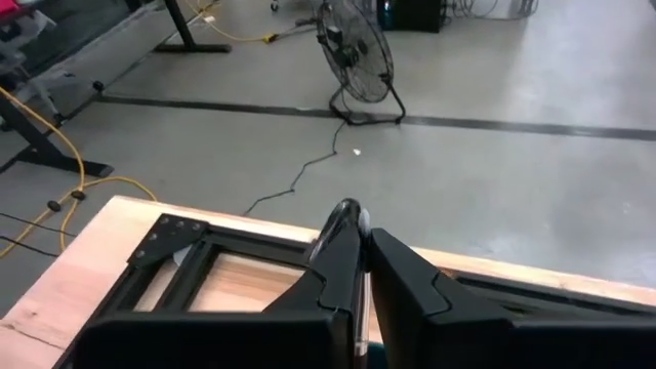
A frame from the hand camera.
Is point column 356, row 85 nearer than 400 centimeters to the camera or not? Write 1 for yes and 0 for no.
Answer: 1
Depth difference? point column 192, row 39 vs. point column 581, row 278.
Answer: Roughly 248 centimeters.
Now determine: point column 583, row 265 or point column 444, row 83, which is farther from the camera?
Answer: Point column 444, row 83.
